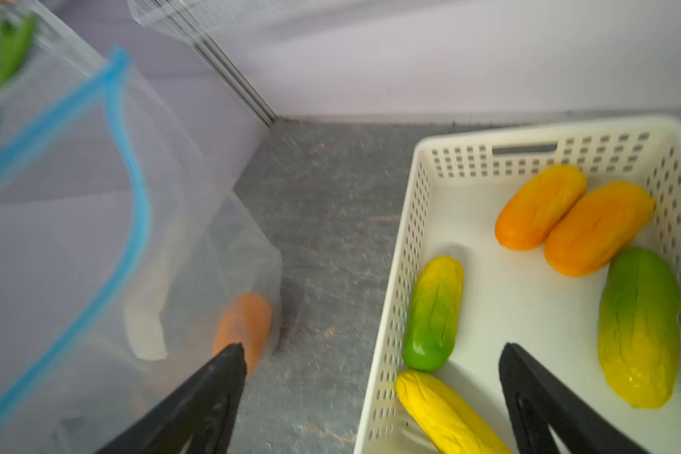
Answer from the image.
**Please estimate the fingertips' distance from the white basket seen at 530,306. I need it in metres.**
approx. 0.260 m

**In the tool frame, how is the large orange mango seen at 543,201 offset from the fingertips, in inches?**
right: 7.3 in, down: 1.2 in, forward: 7.8 in

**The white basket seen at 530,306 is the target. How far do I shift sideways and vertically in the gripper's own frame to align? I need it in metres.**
right: 0.171 m, down: 0.126 m

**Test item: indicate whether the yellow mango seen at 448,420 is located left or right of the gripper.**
right

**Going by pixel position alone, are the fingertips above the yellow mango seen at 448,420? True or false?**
true

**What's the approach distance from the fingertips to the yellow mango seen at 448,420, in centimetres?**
approx. 7.3 cm

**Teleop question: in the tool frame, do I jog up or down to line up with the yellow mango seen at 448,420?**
down

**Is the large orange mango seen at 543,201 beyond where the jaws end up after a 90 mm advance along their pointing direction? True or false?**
true

